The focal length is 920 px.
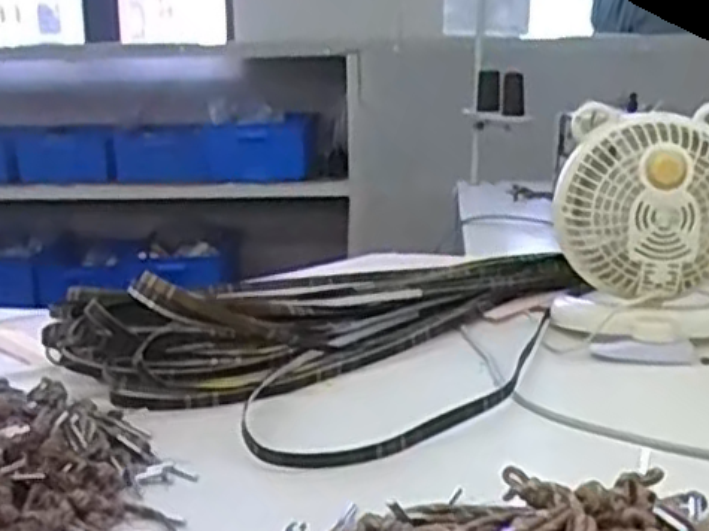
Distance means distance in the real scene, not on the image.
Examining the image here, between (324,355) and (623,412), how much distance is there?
324mm

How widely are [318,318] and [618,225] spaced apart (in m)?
0.376

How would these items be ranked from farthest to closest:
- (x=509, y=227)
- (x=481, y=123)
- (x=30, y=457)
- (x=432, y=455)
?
(x=481, y=123)
(x=509, y=227)
(x=432, y=455)
(x=30, y=457)

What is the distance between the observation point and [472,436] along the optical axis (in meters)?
0.856

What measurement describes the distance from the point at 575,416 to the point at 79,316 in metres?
0.520

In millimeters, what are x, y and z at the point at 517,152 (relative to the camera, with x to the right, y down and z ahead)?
(378, -262, 2142)

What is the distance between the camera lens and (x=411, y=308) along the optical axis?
1170mm

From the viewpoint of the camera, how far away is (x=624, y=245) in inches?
40.48

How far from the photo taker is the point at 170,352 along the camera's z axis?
965mm

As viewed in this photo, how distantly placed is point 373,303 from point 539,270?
0.246 m

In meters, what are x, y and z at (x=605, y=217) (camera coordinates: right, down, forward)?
(0.282, -0.055, 1.036)

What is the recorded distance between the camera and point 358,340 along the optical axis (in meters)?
1.081

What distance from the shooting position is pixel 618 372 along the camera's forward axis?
102.0cm

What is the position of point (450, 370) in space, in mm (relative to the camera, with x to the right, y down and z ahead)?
(104, 115, 1003)

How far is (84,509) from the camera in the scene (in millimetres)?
692

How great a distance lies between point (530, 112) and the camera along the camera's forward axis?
207.5 centimetres

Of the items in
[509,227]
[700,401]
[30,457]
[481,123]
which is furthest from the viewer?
[481,123]

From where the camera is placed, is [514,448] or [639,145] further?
[639,145]

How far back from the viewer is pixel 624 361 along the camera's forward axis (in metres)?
1.046

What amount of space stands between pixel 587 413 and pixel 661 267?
0.213 m

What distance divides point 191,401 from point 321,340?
202 mm

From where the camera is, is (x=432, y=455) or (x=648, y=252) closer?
(x=432, y=455)
